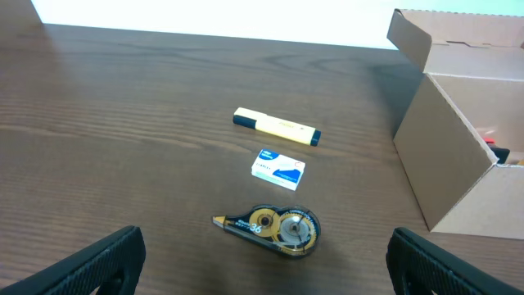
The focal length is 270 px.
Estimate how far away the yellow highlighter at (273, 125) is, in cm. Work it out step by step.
True span ≈ 11.4 cm
Opposite edges: (234, 114), (318, 138)
Span in pixels = √((318 - 234)² + (138 - 114)²) = 87 px
Distance = focal length · true span / span in pixels = 270 · 11.4 / 87 = 35.4 cm
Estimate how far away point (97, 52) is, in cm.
50.6
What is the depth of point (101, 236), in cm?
23.9
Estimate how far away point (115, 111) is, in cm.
37.2
